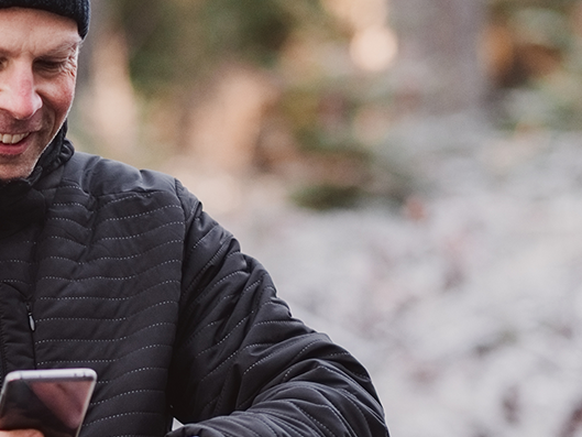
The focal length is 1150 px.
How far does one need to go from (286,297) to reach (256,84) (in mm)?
5727

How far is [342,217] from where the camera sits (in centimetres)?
982

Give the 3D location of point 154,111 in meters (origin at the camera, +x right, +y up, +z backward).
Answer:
(-1.59, 1.25, -13.44)

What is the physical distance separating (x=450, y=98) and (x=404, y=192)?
4020 millimetres

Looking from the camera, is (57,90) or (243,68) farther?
(243,68)

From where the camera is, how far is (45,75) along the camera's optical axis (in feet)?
6.94

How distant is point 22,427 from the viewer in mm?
1632

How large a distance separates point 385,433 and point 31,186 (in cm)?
82

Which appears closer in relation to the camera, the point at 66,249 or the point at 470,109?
the point at 66,249

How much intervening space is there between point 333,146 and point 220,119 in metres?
3.08

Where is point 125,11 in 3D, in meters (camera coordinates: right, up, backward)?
(-3.16, 3.97, -21.99)

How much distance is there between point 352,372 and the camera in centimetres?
226

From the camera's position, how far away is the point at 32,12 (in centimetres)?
208

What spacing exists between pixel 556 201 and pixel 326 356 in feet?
23.0

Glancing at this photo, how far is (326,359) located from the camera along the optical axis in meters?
2.22

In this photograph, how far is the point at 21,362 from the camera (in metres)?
2.09

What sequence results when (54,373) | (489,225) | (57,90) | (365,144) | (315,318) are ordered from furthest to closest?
(365,144) > (489,225) > (315,318) > (57,90) > (54,373)

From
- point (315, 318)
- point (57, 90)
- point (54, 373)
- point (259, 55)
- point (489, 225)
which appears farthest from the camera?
point (259, 55)

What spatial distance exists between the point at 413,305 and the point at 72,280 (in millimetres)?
5110

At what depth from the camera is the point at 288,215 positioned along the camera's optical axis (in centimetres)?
1014

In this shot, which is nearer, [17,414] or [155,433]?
[17,414]

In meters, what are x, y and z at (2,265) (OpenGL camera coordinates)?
(-0.54, -0.09, -2.14)

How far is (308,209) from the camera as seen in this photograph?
10211 millimetres
